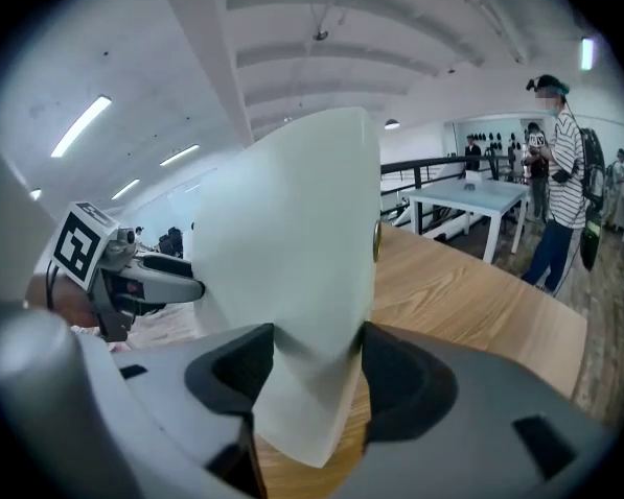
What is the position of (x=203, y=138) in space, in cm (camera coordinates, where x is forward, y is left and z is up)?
(368.4, 334.3, 338.1)

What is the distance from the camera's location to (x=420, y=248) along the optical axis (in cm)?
45.9

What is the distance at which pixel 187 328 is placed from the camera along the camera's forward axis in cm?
150.8

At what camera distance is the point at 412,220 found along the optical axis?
4.195 ft

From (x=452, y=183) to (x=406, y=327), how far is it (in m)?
1.81

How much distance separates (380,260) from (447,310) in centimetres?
24.9

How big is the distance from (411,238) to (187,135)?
5.87 m

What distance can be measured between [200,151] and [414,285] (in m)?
6.01

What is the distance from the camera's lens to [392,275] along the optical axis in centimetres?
39.7

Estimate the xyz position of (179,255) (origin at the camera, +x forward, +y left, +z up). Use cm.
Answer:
(423.2, 425.4, -18.7)

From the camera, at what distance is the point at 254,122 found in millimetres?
4156

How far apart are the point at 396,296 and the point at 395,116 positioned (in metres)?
7.57

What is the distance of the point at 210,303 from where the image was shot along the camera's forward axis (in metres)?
0.17

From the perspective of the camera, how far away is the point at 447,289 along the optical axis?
0.29 meters

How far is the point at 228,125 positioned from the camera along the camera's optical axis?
374.3 centimetres

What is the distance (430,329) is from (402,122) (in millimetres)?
7422

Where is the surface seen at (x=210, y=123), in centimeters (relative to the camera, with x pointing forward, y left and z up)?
(332.0, 289.9, 355.0)

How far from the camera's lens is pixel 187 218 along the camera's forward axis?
15.141 ft
